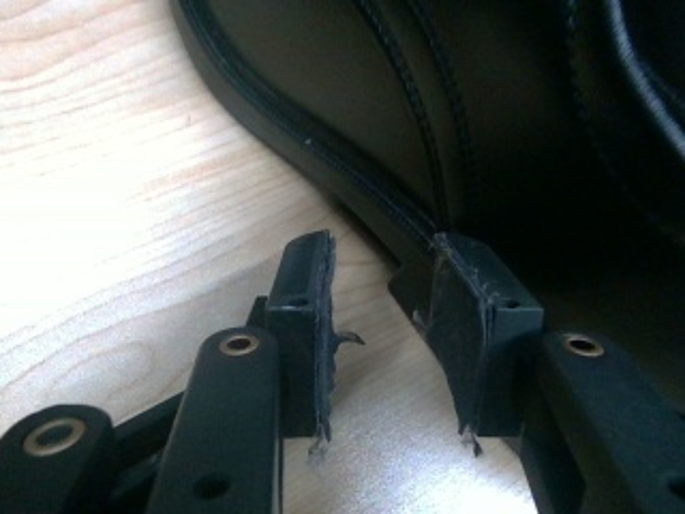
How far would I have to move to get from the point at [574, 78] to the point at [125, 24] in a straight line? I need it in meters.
~0.148 metres
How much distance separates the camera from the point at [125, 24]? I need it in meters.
The depth is 0.157 metres.
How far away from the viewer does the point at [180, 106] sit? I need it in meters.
About 0.149 metres from the camera.
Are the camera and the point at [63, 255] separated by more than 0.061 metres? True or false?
True
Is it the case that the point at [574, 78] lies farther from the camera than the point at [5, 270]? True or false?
False
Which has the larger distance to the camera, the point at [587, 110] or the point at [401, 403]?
The point at [401, 403] is further.
